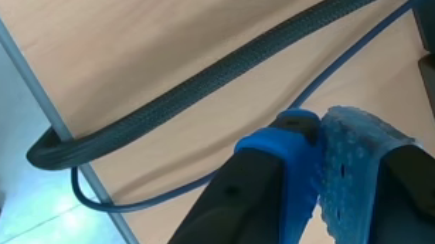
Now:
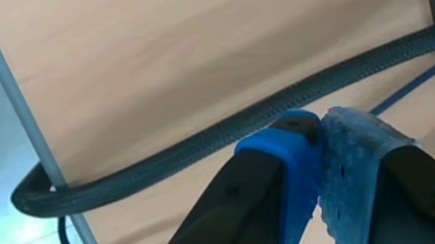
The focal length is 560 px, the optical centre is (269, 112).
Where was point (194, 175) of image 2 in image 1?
[187, 123]
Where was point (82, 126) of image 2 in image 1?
[82, 85]
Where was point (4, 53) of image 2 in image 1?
[6, 23]
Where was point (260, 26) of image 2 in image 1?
out of view
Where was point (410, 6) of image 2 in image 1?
out of view
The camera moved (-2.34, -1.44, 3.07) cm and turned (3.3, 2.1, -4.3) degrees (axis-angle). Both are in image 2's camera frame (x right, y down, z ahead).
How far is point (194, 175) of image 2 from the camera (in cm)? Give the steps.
Match in image 1: (187, 123)
Lens distortion: small
With the camera's turn undone = (187, 123) rotated by (-3.3, -2.1, 4.3) degrees = (164, 148)
Parallax in x = 164 − 194 = -30 px
Pixels from centre = 164 − 269 = -105 px
Depth = (focal length × move right − pixels from centre × move ahead) ÷ parallax = (560 × (-2.34) − (-105) × 3.07) ÷ (-30) = (-1310.4 − (-322.35)) ÷ (-30) = -988.05 ÷ (-30) = 32.9 cm
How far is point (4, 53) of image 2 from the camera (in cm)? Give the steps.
Match in image 1: (6, 23)
Lens distortion: small
With the camera's turn undone = (6, 23) rotated by (-3.3, -2.1, 4.3) degrees = (-11, 34)
Parallax in y = 34 − 53 = -19 px
Pixels from centre = 34 − 112 = -78 px
Depth = (focal length × move down − pixels from centre × move ahead) ÷ parallax = (560 × (-1.44) − (-78) × 3.07) ÷ (-19) = (-806.4 − (-239.46)) ÷ (-19) = -566.94 ÷ (-19) = 29.8 cm
